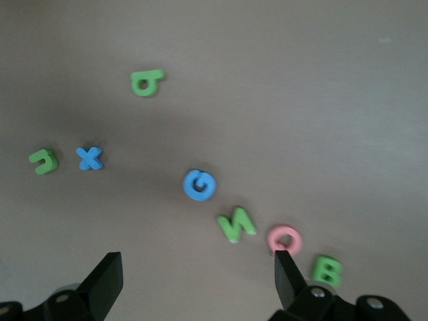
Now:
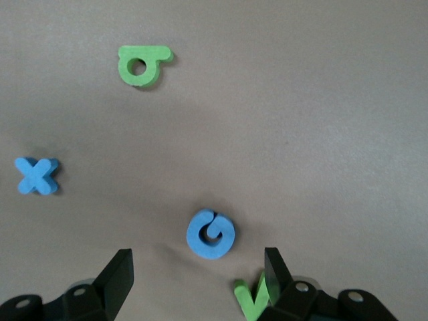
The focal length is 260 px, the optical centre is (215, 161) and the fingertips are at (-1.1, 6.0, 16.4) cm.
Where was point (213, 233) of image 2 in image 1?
[201, 184]
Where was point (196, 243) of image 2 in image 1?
[190, 191]
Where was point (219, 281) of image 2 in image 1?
[207, 214]
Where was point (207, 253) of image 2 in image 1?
[198, 197]
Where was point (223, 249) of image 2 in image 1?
[209, 194]
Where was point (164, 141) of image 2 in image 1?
[164, 129]
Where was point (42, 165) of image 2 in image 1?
[92, 151]
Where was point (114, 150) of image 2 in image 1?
[133, 138]
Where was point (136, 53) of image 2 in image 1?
[141, 76]
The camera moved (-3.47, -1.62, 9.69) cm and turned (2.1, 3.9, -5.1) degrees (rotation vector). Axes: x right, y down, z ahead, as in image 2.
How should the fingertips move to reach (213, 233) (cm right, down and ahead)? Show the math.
Match in image 1: (201, 184)
Lens distortion: small
Corrected for the turn = (201, 184) rotated by (-2.1, -3.9, 5.1) degrees = (181, 192)
Disparity in y = 192 - 233 = -41 px
Pixels from centre = 192 - 161 = 31 px
Depth = (focal length * move down - pixels from centre * move ahead) / disparity = (260 * (-1.62) - 31 * 9.69) / (-41) = (-421.2 - 300.39) / (-41) = -721.59 / (-41) = 17.6 cm
Right of the camera = (x - centre x) * depth / focal length = (213 - 215) * 17.6 / 260 = -0.1 cm
Down from the camera = (y - centre y) * depth / focal length = (233 - 161) * 17.6 / 260 = 4.9 cm
Offset = (right, down, depth) - fingertips = (-0.1, 4.9, 17.6) - (-1.1, 6.0, 16.4) = (1.0, -1.1, 1.2) cm
Between the fingers? maybe
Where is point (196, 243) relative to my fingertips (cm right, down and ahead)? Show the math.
Match in image 1: (190, 191)
Lens distortion: small
Corrected for the turn = (190, 191) rotated by (-2.1, -3.9, 5.1) degrees = (169, 198)
Disparity in y = 198 - 243 = -45 px
Pixels from centre = 198 - 161 = 37 px
Depth = (focal length * move down - pixels from centre * move ahead) / disparity = (260 * (-1.62) - 37 * 9.69) / (-45) = (-421.2 - 358.53) / (-45) = -779.73 / (-45) = 17.3 cm
Right of the camera = (x - centre x) * depth / focal length = (196 - 215) * 17.3 / 260 = -1.3 cm
Down from the camera = (y - centre y) * depth / focal length = (243 - 161) * 17.3 / 260 = 5.5 cm
Offset = (right, down, depth) - fingertips = (-1.3, 5.5, 17.3) - (-1.1, 6.0, 16.4) = (-0.2, -0.5, 0.9) cm
Between the fingers? maybe
